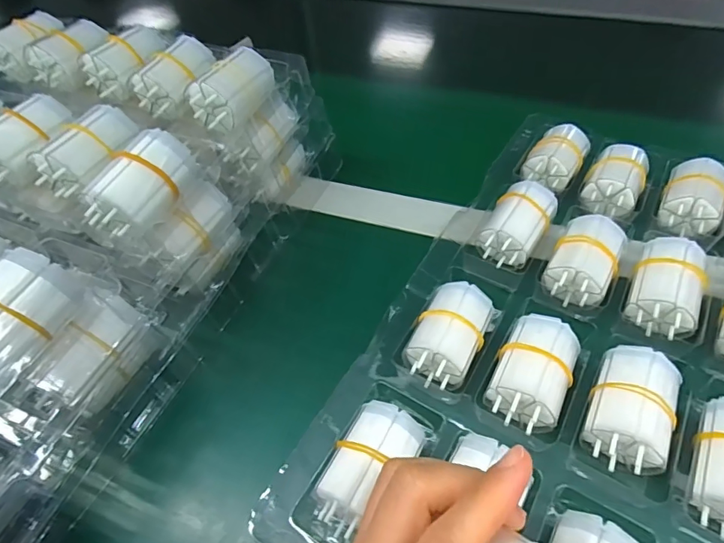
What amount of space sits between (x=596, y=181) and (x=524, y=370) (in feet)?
0.58

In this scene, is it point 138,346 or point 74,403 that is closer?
point 74,403

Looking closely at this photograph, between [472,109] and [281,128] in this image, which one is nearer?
[281,128]

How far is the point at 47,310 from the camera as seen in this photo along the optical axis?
0.21m

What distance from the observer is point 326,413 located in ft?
0.82

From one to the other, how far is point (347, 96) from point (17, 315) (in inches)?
55.69

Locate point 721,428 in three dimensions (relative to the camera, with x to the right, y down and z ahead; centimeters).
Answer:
(18.0, 7.9, 22.8)

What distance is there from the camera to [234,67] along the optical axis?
30.6 cm

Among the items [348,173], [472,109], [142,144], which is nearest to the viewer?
[142,144]

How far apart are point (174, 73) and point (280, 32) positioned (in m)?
1.03

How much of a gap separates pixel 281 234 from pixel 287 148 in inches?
2.78

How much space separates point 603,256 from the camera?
0.960 ft

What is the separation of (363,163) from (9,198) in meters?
1.31

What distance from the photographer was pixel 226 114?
1.000 ft

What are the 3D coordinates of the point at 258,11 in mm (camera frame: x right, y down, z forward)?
(-270, -678, 1186)

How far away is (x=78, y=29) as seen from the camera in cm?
36.0

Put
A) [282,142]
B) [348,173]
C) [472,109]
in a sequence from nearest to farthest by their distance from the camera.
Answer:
[282,142], [348,173], [472,109]

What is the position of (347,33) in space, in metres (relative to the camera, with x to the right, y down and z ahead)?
(-0.043, -0.725, 1.384)

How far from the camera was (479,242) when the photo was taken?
32.8cm

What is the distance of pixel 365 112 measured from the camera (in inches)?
61.76

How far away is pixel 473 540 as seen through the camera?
0.14 meters

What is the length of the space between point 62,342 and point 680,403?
0.32 meters
